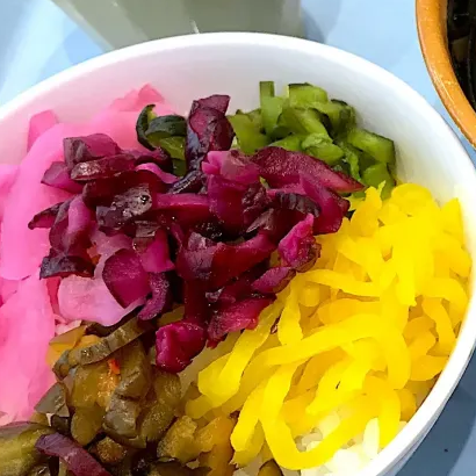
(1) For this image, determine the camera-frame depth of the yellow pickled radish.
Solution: 26.0 centimetres
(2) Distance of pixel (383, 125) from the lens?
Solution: 29.8 centimetres
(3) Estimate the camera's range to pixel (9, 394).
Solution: 26.5 centimetres
